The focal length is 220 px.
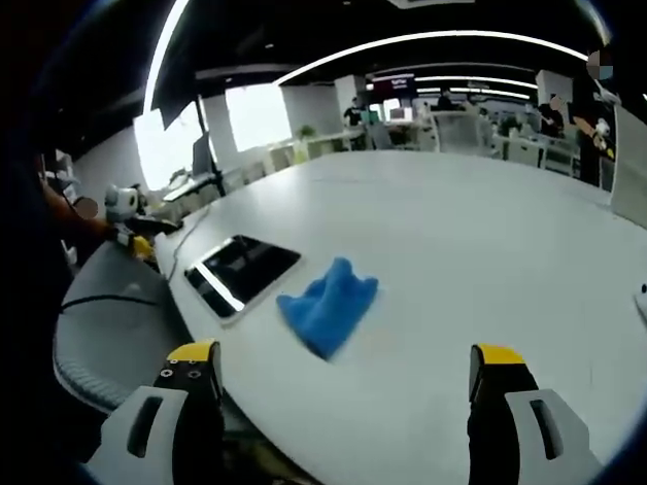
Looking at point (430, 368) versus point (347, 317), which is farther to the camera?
point (347, 317)

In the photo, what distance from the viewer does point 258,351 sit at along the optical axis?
0.203 meters

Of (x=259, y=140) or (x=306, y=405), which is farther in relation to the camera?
(x=259, y=140)

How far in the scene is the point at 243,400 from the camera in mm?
154

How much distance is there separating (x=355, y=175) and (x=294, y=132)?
18.695 ft

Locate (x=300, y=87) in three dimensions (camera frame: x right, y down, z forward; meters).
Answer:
(-0.764, -4.661, 5.279)

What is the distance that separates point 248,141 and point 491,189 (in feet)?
18.311

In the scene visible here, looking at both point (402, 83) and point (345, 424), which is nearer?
point (345, 424)

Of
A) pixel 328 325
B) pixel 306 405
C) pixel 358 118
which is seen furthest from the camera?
pixel 358 118

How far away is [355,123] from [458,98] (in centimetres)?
246.0

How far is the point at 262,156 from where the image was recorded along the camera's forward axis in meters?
5.167

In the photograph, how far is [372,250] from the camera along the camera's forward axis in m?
0.319

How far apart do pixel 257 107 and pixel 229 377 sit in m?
6.113

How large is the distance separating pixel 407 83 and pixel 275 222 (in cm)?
295.7

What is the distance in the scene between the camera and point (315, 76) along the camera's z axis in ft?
16.756

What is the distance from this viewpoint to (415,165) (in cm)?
75.1

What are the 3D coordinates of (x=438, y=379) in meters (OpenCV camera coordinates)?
(0.094, 0.114, 0.136)

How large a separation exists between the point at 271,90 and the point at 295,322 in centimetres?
646.8

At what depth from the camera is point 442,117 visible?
1.377 meters

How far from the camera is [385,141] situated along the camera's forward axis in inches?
94.72

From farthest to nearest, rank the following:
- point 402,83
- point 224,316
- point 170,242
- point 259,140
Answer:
point 259,140, point 402,83, point 170,242, point 224,316

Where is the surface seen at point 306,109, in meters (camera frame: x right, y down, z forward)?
(-0.552, -3.928, 5.559)

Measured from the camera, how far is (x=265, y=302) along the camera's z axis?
270mm
